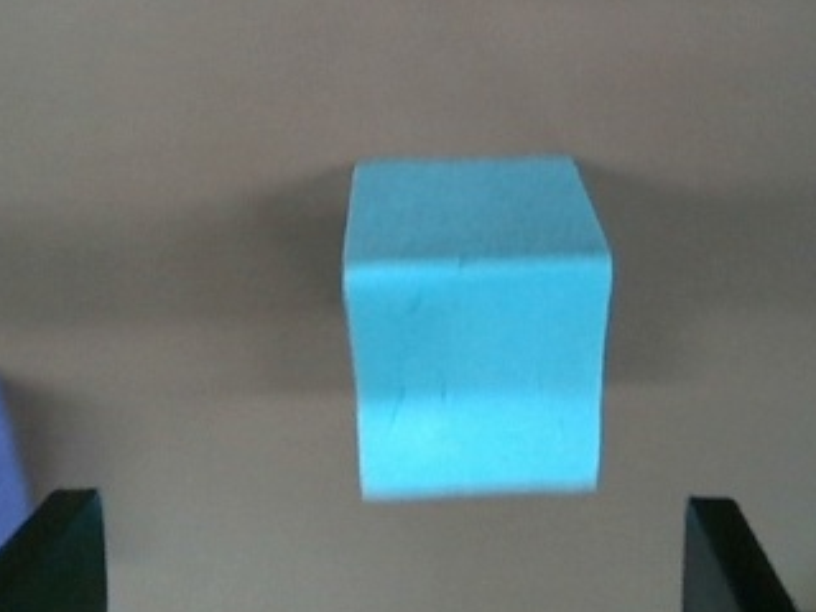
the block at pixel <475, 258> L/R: Right
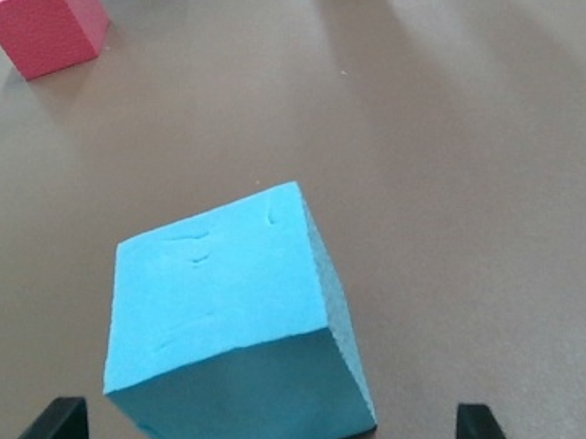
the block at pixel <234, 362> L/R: Left
